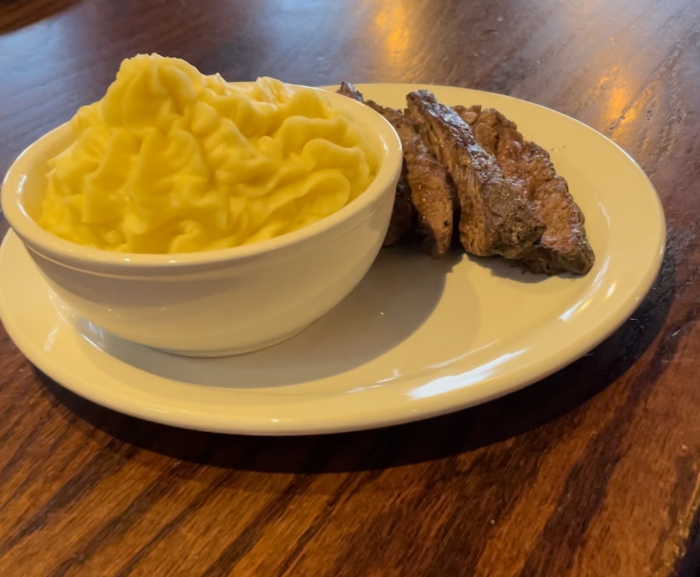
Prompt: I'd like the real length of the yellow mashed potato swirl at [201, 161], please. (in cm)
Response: 11.1 centimetres.

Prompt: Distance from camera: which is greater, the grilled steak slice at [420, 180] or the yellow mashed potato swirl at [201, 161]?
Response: The grilled steak slice.

